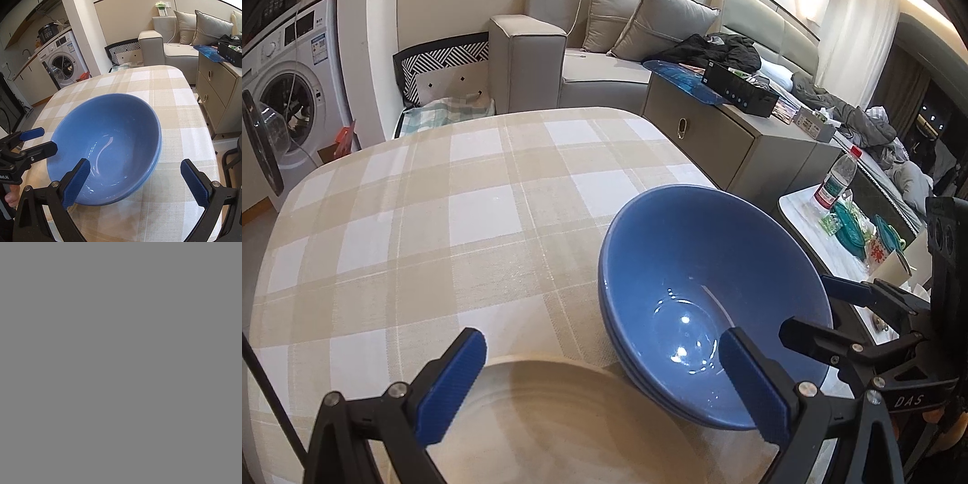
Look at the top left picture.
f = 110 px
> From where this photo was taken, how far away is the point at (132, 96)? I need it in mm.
It's about 174 mm away.
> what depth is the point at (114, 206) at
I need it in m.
About 0.159 m.
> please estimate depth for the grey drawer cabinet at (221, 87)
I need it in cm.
36.3 cm from the camera.
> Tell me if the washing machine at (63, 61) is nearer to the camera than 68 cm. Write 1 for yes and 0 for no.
0
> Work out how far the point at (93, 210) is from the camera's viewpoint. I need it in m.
Close to 0.161 m.
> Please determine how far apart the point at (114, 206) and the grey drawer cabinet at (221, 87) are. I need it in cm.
Best guess: 60.9 cm.
